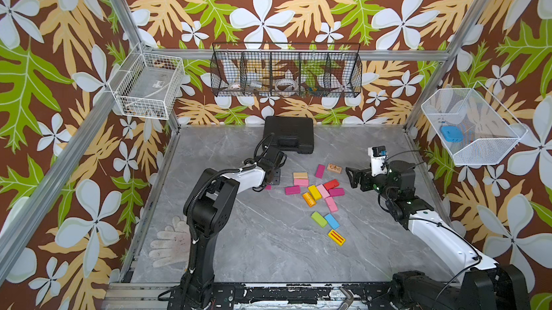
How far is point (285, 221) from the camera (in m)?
0.92
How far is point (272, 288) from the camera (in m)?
0.79
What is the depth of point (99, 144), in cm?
73.4
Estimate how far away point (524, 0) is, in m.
0.67
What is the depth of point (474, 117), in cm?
83.9
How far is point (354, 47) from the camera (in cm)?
92.7
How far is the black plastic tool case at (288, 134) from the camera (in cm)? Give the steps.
Real size ≈ 24.4 cm
Endpoints: (262, 134), (314, 135)
Size in pixels = sqrt((314 - 262)^2 + (135 - 134)^2) = 52 px
Focal length ≈ 240 px
Depth = focal length * real size / size in pixels = 240 * 24.4 / 52 = 112.6 cm
